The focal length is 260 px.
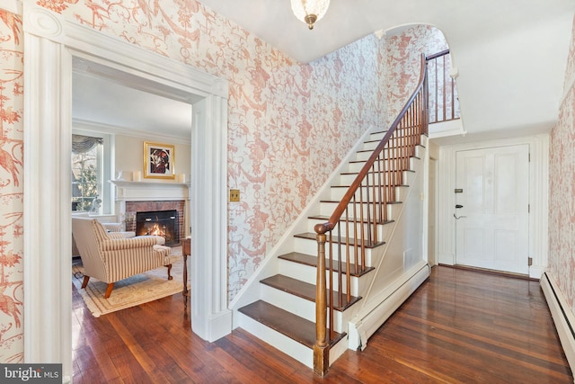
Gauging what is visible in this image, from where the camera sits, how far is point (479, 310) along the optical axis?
99.3 inches

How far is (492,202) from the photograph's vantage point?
3879mm

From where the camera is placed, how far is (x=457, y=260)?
4.15 meters

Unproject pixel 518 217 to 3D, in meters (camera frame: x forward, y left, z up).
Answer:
(3.68, -3.30, -0.36)

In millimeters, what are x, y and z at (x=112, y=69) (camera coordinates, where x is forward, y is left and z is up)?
(1562, 1059, 741)

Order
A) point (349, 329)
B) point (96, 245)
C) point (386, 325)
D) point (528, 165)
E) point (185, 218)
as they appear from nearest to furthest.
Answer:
point (349, 329) → point (386, 325) → point (96, 245) → point (528, 165) → point (185, 218)

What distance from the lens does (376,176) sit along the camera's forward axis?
3.22 m

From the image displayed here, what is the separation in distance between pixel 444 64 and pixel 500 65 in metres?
1.64

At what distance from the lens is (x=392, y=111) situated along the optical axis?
509cm

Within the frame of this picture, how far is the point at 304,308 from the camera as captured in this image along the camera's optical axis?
2090mm

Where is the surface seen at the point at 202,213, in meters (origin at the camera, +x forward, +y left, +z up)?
(2.02, 0.67, -0.17)

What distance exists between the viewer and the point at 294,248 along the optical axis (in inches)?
109

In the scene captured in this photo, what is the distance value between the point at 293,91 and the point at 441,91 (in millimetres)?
3344

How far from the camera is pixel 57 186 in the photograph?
135cm

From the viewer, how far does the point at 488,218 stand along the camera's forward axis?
12.8 ft

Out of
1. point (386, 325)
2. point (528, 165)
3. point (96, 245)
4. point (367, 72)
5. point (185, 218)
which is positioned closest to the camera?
point (386, 325)

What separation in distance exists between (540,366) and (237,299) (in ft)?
7.15

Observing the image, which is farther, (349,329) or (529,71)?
(529,71)

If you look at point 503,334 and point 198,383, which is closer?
point 198,383

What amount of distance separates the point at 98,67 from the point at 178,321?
6.89ft

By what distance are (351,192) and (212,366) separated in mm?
1558

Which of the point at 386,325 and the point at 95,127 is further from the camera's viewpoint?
the point at 95,127

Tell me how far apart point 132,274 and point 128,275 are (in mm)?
49
